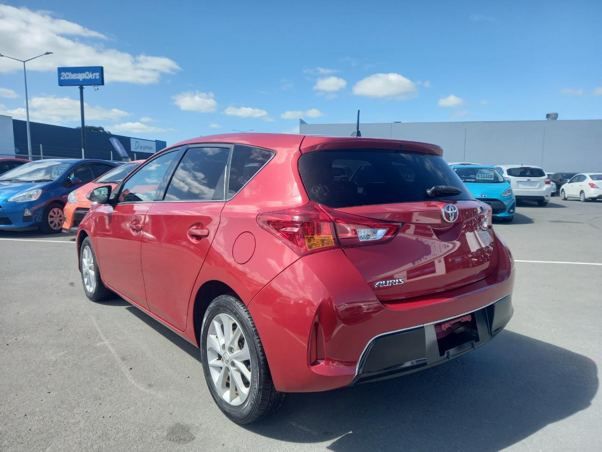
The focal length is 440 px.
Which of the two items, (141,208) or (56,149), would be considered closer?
(141,208)

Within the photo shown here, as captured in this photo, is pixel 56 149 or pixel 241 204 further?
pixel 56 149

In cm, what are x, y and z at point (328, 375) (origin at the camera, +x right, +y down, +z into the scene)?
(13, 71, 211)

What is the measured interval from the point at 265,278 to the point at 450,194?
130 centimetres

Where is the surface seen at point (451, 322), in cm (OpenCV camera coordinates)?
(83, 53, 244)

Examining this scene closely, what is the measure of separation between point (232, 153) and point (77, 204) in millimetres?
6226

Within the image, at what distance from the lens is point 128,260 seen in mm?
3770

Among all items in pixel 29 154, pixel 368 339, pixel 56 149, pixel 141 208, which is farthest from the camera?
pixel 56 149

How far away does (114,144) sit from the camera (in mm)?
50250

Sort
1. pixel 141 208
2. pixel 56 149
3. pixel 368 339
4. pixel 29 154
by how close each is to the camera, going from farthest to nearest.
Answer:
pixel 56 149 → pixel 29 154 → pixel 141 208 → pixel 368 339

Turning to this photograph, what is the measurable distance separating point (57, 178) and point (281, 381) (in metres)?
9.39

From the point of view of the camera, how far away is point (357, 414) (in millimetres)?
2684

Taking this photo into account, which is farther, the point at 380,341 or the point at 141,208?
the point at 141,208

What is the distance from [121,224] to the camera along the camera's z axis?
3.86 m

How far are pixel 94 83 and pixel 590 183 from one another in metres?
36.2

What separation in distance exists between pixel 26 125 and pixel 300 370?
43618mm

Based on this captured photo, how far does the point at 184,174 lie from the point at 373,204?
1.62m

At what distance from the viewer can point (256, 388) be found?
7.75 feet

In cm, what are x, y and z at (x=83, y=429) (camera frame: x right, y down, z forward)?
(-124, 116, 252)

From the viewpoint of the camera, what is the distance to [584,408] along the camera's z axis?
108 inches

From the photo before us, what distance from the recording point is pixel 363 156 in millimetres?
2629

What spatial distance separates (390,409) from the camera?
2746mm

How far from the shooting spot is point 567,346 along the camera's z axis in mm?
3701
